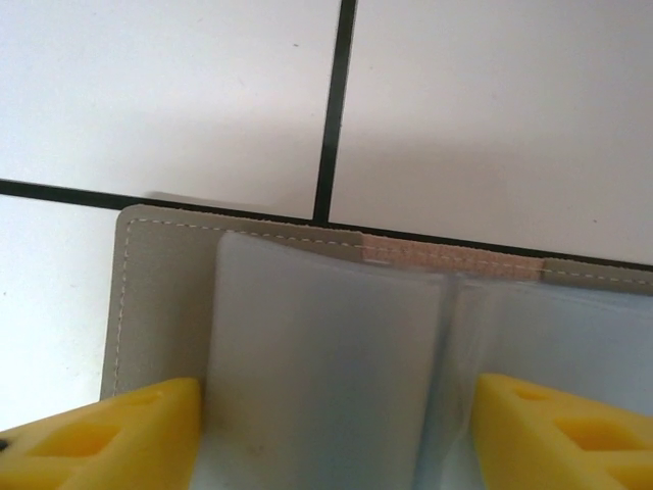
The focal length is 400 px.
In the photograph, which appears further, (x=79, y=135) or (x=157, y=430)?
(x=79, y=135)

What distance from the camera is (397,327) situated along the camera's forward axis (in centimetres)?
8.7

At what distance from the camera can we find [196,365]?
95 mm

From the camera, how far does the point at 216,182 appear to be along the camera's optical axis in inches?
3.88

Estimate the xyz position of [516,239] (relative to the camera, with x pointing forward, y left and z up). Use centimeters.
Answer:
(9.5, -4.5, 0.2)

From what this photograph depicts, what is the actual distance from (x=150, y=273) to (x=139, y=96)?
4.3 cm

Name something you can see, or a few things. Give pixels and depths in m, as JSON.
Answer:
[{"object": "card holder", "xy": [163, 265], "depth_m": 0.095}]

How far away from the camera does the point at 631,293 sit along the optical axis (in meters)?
0.093

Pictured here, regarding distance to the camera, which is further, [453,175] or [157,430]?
[453,175]

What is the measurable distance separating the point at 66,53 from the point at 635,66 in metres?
0.135

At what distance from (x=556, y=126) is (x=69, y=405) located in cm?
14.0

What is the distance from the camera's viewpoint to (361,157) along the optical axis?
3.79 inches

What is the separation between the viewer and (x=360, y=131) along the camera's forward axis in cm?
9.6

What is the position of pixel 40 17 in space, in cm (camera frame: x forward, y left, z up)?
(9.8, 7.0, 5.7)

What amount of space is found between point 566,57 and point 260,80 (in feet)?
0.235

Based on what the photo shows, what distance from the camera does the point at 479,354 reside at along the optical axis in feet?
0.290

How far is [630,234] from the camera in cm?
9.4
